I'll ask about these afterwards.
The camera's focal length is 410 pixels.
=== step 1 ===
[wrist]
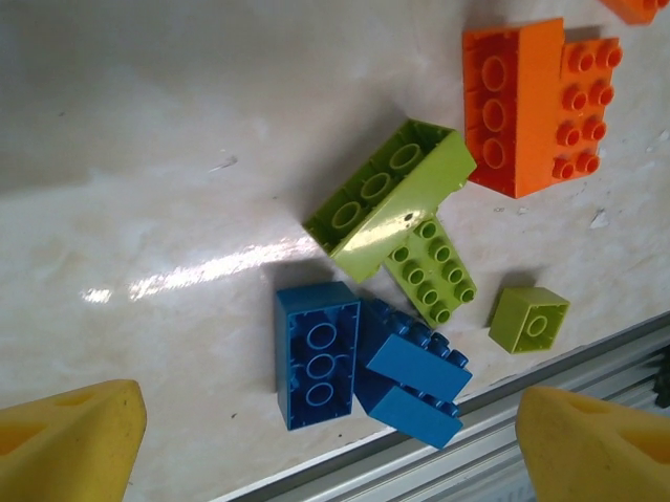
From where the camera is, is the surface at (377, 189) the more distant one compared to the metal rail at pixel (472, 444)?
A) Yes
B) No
B
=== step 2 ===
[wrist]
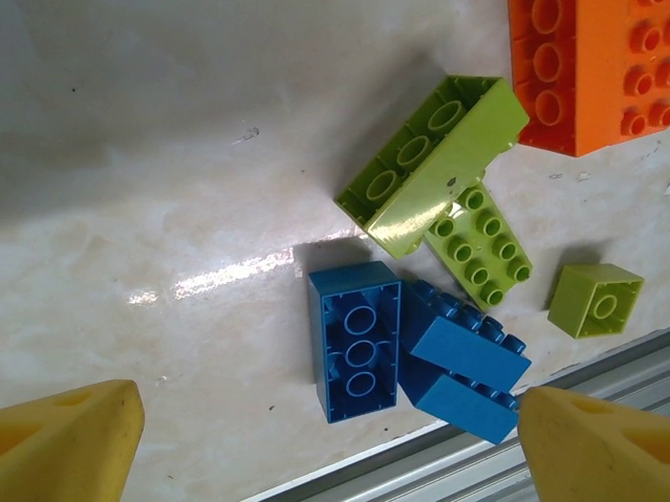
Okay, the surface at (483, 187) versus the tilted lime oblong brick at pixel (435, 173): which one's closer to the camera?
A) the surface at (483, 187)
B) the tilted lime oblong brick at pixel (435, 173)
B
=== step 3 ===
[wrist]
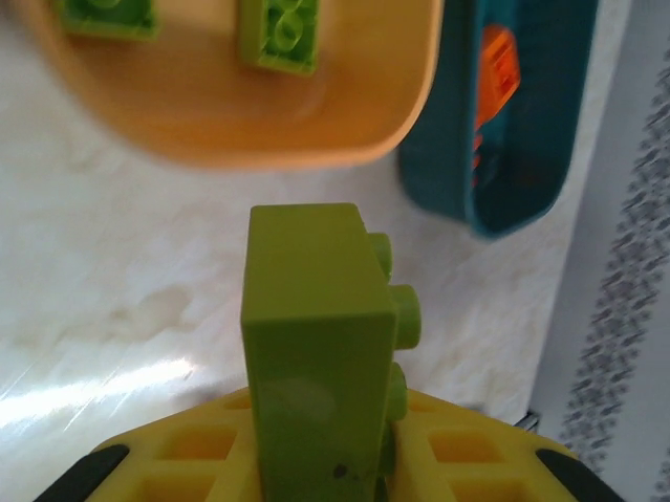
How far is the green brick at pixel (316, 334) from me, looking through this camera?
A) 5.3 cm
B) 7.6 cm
A
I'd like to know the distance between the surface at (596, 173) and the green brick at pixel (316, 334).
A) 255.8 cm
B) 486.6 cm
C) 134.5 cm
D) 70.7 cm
D
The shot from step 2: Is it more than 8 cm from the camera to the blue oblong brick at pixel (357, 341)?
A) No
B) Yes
B
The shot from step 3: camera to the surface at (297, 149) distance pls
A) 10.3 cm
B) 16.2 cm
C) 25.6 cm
B
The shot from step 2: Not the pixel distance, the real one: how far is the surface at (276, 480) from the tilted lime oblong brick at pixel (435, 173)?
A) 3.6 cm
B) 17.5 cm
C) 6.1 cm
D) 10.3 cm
B
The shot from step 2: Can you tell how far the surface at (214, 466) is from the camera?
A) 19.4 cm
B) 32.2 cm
A
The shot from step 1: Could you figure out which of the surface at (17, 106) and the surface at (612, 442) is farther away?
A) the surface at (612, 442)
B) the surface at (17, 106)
B
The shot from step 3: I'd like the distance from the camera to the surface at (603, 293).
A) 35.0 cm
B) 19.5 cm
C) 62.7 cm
C
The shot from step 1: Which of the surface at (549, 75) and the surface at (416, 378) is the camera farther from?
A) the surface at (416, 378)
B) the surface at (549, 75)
A
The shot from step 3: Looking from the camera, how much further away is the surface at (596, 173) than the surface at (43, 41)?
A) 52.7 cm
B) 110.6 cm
A
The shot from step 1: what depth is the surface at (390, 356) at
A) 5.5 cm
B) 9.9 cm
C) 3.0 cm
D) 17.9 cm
D
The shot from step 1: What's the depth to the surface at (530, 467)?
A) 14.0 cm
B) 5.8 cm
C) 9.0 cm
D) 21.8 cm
C
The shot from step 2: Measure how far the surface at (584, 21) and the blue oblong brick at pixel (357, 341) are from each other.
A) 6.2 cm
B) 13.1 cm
B
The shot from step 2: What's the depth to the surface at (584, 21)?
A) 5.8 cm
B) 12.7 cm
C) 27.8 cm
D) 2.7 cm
B
